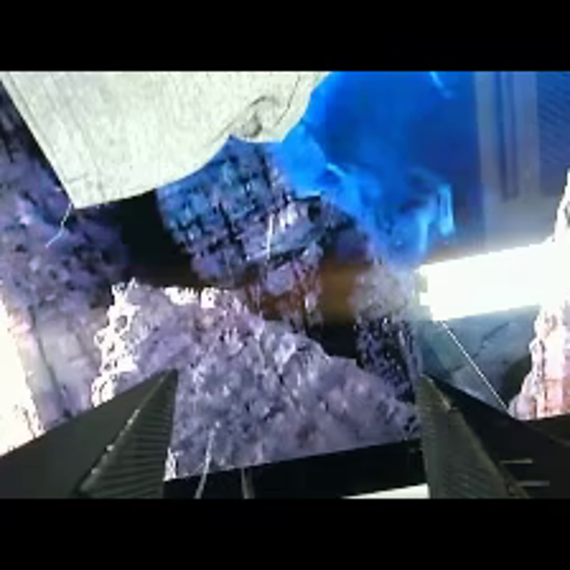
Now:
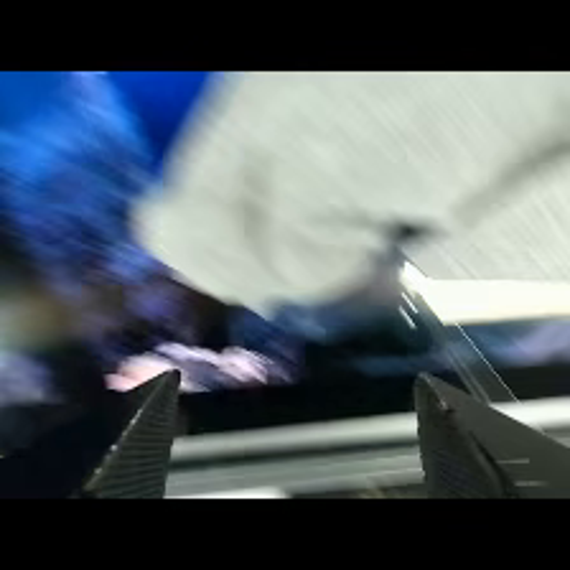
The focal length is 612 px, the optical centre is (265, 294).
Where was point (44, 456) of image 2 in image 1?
on the gripper
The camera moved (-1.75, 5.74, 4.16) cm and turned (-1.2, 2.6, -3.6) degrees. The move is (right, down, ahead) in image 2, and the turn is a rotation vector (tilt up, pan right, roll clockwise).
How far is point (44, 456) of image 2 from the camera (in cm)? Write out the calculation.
Match in image 1: it moves with the camera, so can't triangulate
Depth: about 8.0 cm
